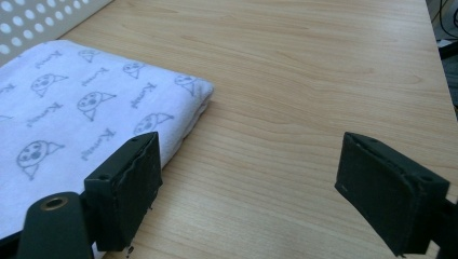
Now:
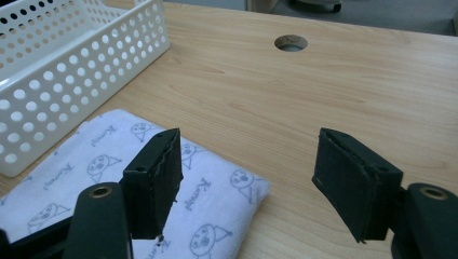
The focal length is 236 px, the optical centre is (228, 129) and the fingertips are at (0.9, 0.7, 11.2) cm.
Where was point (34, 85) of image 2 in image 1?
out of view
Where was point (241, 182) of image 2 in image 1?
[184, 81]
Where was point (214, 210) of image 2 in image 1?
[158, 103]
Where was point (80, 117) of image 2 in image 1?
[24, 47]
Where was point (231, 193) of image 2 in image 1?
[175, 89]
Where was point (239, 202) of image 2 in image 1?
[181, 94]
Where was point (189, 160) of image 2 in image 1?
[137, 72]
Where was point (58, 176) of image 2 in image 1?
[0, 94]
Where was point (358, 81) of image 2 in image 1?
[304, 13]
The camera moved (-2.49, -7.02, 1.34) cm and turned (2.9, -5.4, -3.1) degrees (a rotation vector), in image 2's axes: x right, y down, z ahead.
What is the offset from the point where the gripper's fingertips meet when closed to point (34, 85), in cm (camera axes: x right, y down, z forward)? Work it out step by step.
Match in image 1: out of view, so can't triangulate
Depth by eye ≈ 22.2 cm
Right of the camera ≈ -18.5 cm
Down from the camera ≈ -4.1 cm
From the fingertips = (right, down, depth) − fingertips = (-18.5, -4.1, 22.2) − (0.9, 0.7, 11.2) = (-19.4, -4.8, 11.0) cm
Would closing now pinch that exact spot? no
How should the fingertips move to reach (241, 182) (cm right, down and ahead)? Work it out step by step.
Match in image 1: (184, 81)
Lens distortion: small
Without the rotation = (184, 81) rotated by (-2.9, 5.4, 3.1) degrees = (209, 92)
Disparity in y = 92 − 182 = -90 px
Pixels from centre = 92 − 129 = -37 px
Depth = (focal length × move down − pixels from centre × move ahead) / disparity = (236 × (-7.02) − (-37) × 1.34) / (-90) = (-1656.72 − (-49.58)) / (-90) = -1607.14 / (-90) = 17.9 cm
Right of the camera = (x − centre x) × depth / focal length = (241 − 228) × 17.9 / 236 = 1.0 cm
Down from the camera = (y − centre y) × depth / focal length = (182 − 129) × 17.9 / 236 = 4.0 cm
From the fingertips = (right, down, depth) − fingertips = (1.0, 4.0, 17.9) − (0.9, 0.7, 11.2) = (0.1, 3.3, 6.7) cm
Would closing now pinch that exact spot? no
